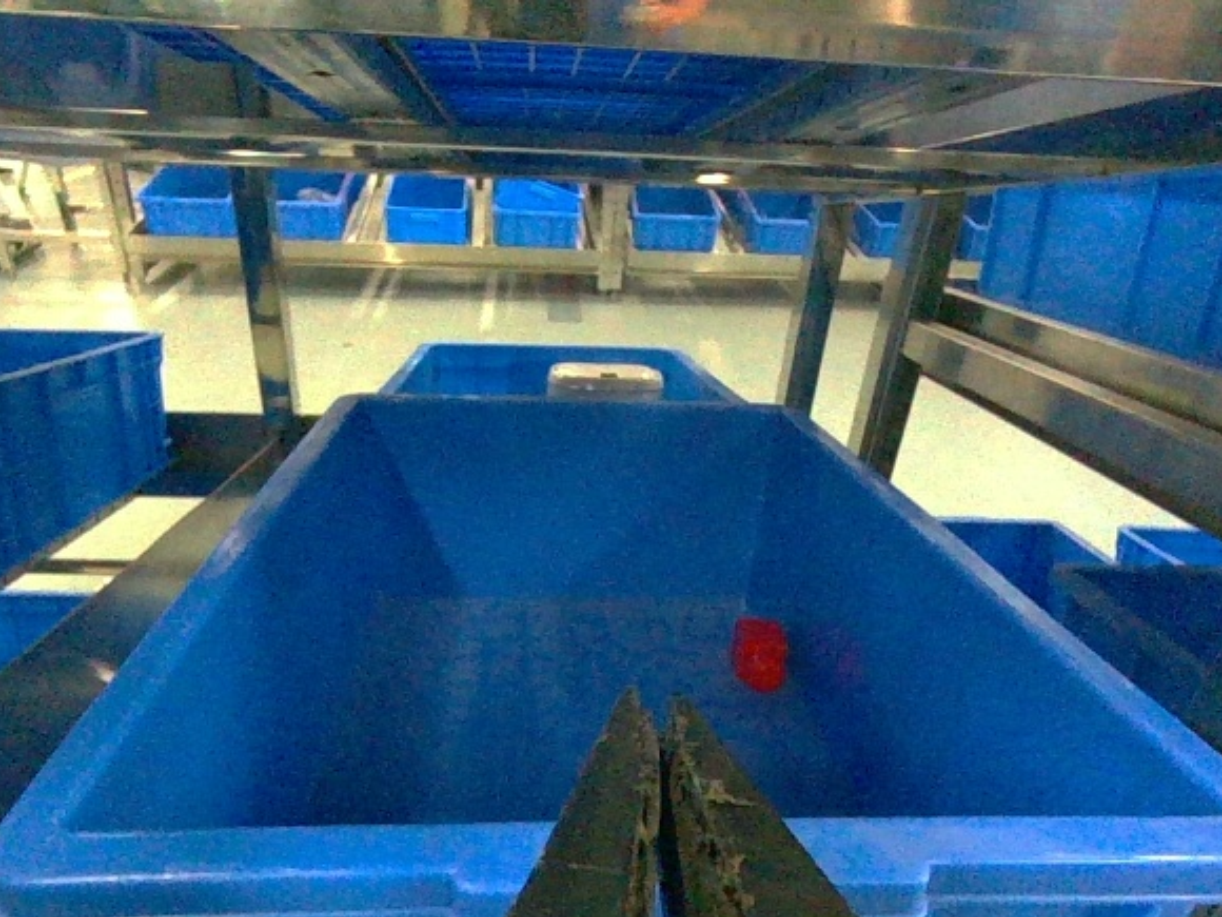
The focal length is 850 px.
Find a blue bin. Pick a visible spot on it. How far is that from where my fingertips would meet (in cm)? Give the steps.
Where the fingertips would meet: pixel (646, 713), depth ≈ 10.1 cm
Blue bin: pixel (302, 802), depth ≈ 44.7 cm
Forward = object depth - fingertip depth = 44.7 - 10.1 = 34.6 cm
Right of the fingertips ≈ -15.2 cm
Down from the fingertips ≈ 12.6 cm
Total distance = sqrt(forward^2 + right^2 + down^2) = sqrt(34.6^2 + (-15.2)^2 + 12.6^2) = 39.8 cm
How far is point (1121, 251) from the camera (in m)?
0.86
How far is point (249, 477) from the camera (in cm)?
93.6
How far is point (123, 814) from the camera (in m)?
0.25
